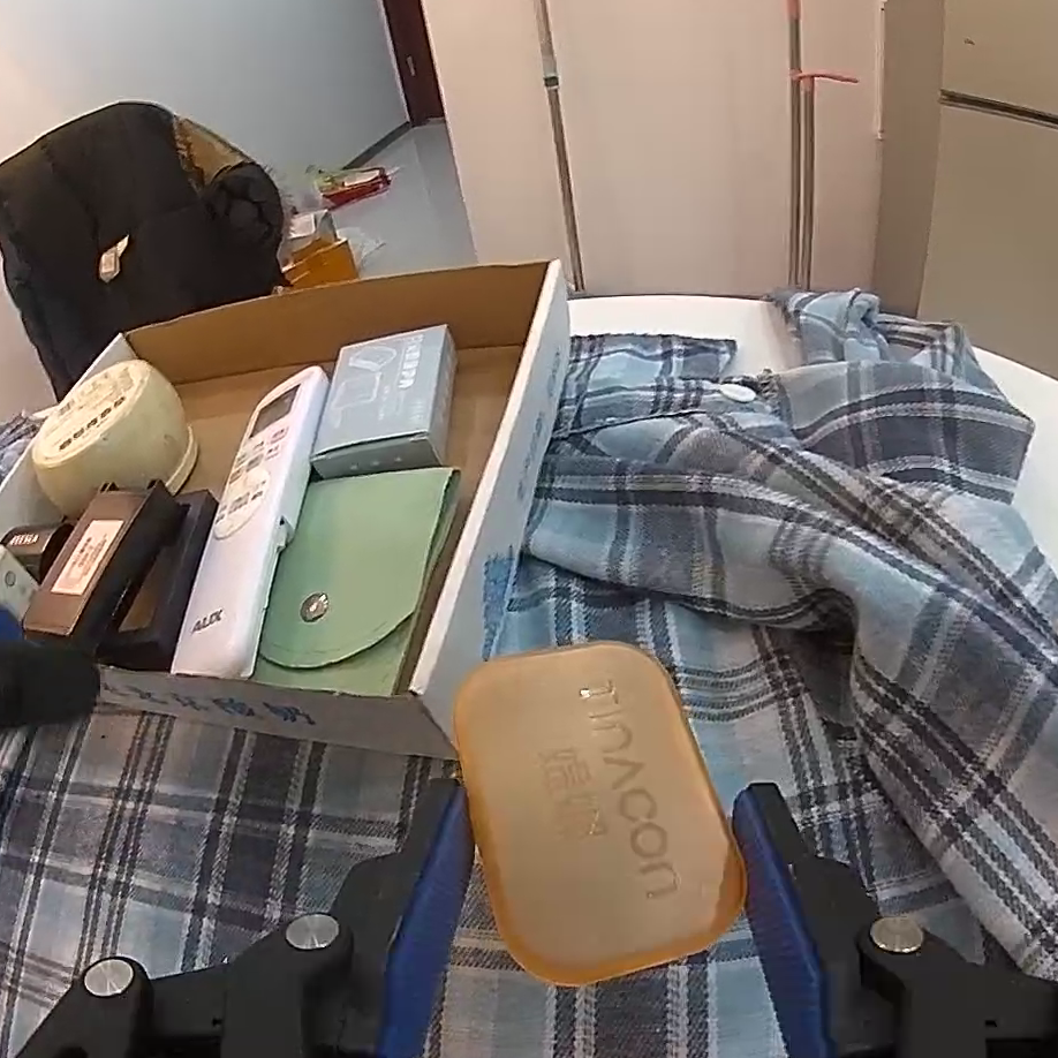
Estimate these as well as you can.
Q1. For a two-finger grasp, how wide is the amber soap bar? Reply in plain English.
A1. Close to 0.040m.

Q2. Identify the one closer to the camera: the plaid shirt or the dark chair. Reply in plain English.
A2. Going with the plaid shirt.

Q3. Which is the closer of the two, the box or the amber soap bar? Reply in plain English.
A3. It's the amber soap bar.

